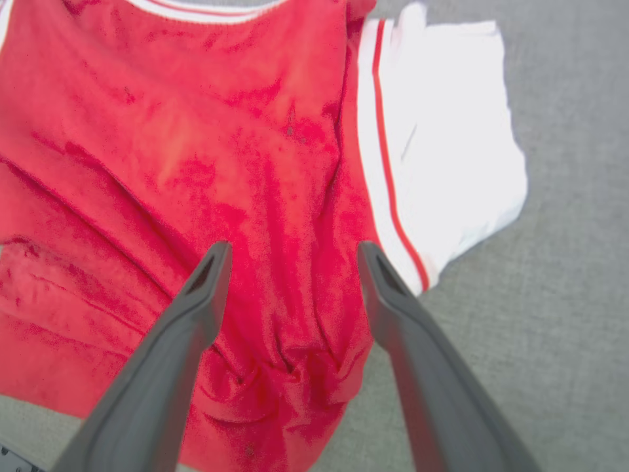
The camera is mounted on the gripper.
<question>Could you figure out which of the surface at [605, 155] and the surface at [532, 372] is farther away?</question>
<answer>surface at [605, 155]</answer>
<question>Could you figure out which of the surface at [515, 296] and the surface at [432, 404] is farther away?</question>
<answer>surface at [515, 296]</answer>
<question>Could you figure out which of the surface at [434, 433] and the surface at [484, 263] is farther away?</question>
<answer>surface at [484, 263]</answer>
